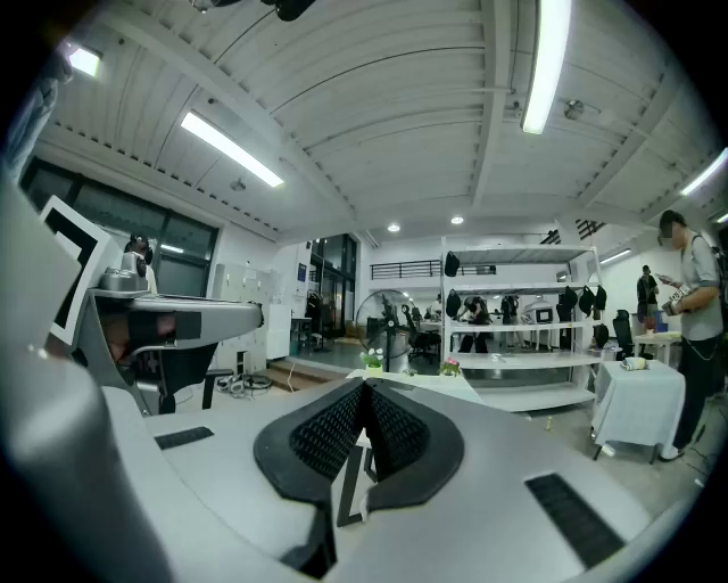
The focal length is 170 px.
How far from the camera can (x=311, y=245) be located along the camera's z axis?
461.0cm

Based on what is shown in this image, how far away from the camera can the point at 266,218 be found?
112.96 inches

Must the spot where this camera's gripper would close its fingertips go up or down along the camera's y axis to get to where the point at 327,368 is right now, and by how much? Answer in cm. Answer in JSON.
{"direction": "down", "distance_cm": 118.9}

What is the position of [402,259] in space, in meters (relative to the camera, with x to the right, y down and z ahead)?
(1.767, -1.739, 8.068)

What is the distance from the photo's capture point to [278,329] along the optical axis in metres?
2.993

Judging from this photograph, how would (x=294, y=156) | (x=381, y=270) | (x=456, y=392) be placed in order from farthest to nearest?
(x=381, y=270), (x=294, y=156), (x=456, y=392)

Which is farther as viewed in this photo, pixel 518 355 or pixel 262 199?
pixel 262 199

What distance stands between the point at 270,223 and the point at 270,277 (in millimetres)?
1140

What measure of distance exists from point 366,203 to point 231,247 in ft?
8.169

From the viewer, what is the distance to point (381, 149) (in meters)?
1.548

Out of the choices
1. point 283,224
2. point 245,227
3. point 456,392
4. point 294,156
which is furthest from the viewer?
point 283,224

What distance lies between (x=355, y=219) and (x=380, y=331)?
6.421 ft

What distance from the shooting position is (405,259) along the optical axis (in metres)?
8.006

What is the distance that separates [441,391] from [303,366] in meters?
2.636

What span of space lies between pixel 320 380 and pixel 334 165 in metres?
2.920

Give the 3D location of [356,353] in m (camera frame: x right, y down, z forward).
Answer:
(-0.195, 1.305, 3.734)

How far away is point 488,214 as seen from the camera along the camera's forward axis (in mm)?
2161

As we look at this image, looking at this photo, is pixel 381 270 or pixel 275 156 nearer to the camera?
pixel 275 156

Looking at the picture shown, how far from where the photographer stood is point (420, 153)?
155.1cm

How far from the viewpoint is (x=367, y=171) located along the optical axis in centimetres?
188.9

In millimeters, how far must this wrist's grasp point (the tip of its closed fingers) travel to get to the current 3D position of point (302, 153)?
2244

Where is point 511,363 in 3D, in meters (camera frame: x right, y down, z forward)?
(1.454, 0.683, 1.344)

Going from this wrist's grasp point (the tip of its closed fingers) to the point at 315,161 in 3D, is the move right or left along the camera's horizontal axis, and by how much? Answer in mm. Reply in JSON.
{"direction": "left", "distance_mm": 580}

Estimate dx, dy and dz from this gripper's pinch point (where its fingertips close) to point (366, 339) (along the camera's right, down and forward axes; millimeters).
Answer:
(24, 450, 1793)

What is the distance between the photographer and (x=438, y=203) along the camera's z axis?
2312 mm

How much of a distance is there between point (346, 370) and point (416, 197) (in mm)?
2911

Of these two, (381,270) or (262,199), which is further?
(381,270)
